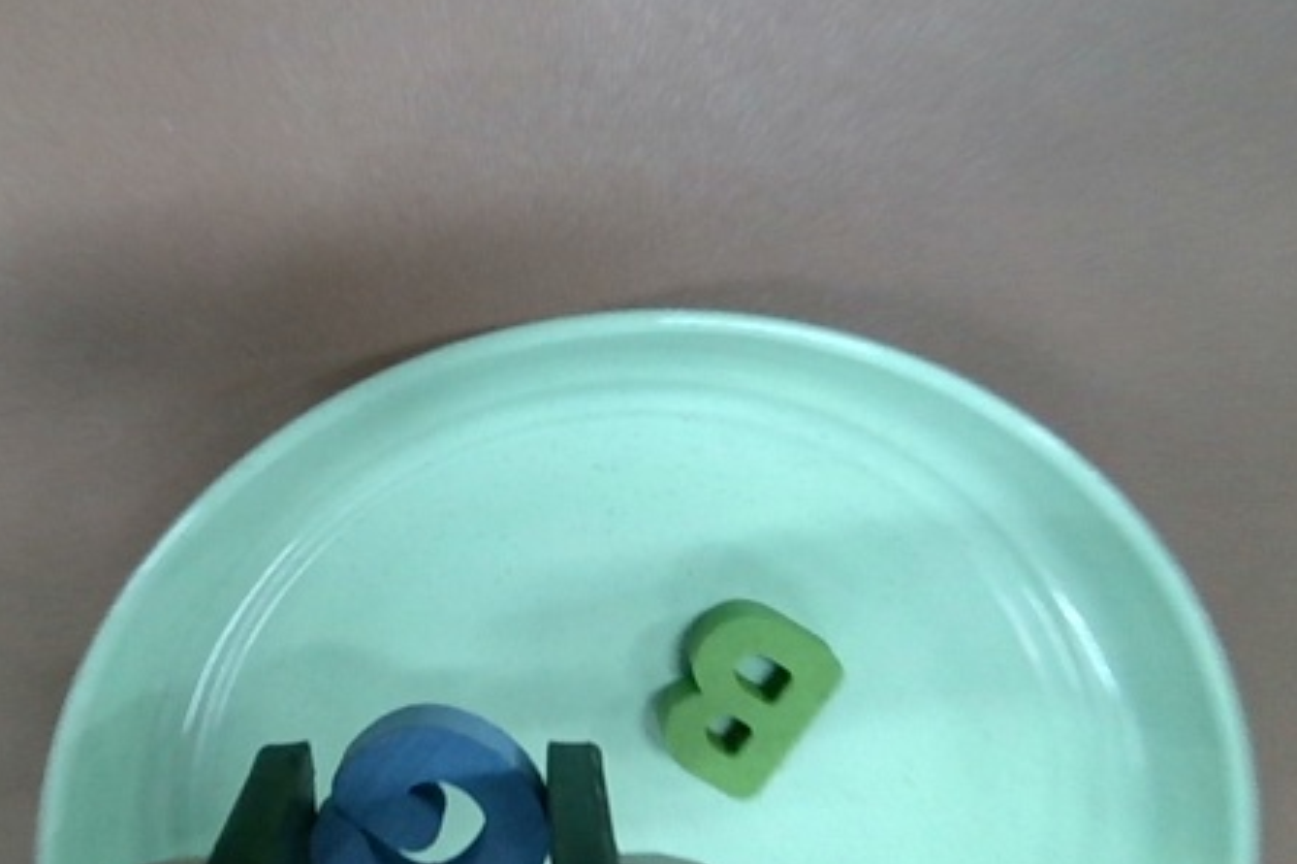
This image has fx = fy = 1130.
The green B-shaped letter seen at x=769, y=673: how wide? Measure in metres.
The estimated width of the green B-shaped letter seen at x=769, y=673 is 0.024 metres.
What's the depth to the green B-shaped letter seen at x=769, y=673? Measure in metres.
The photo places the green B-shaped letter seen at x=769, y=673 at a depth of 0.197 metres.
